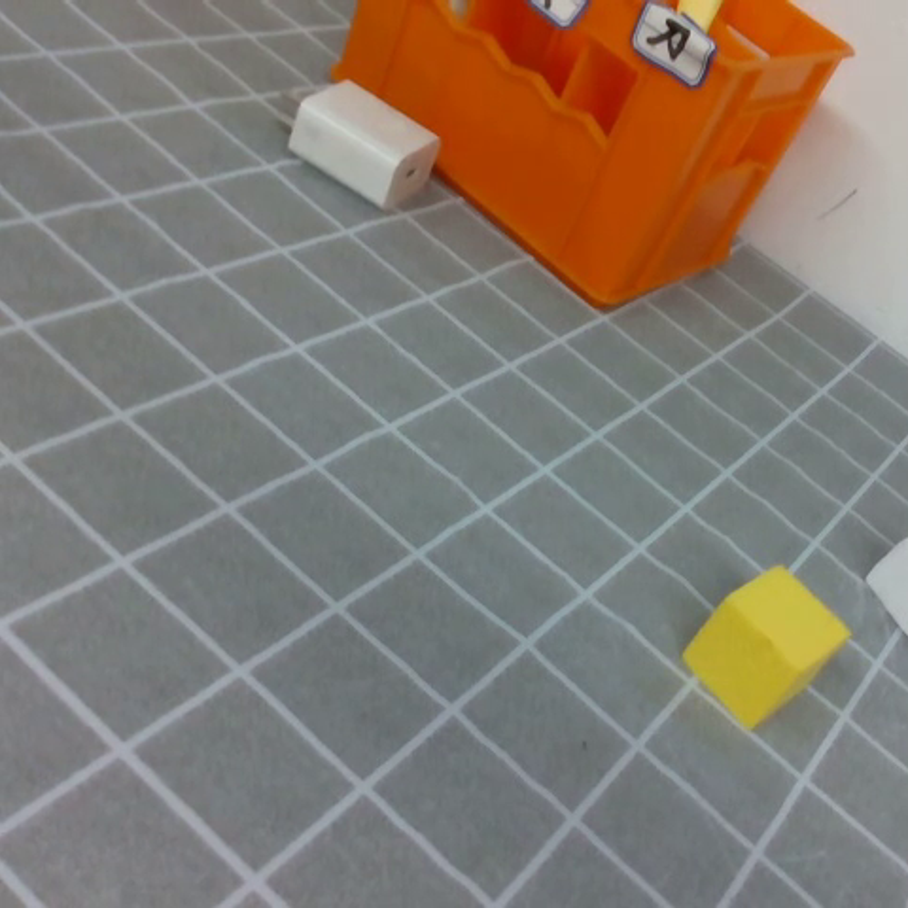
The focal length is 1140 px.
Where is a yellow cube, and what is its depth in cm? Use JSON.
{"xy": [768, 638], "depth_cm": 37.4}
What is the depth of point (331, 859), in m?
0.295
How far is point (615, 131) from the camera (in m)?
0.508
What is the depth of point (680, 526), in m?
0.455
